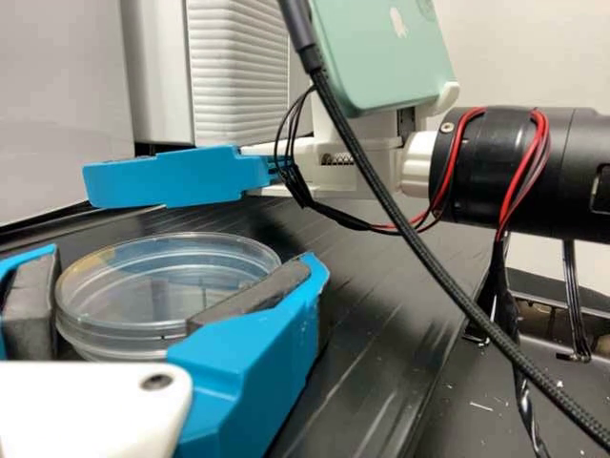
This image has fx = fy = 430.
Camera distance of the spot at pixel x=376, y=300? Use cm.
21.2 cm

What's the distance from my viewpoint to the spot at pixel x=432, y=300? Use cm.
21.4 cm

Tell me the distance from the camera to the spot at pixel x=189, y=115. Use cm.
39.7 cm

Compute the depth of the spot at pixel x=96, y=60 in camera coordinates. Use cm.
33.3 cm

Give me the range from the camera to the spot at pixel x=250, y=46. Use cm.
39.7 cm

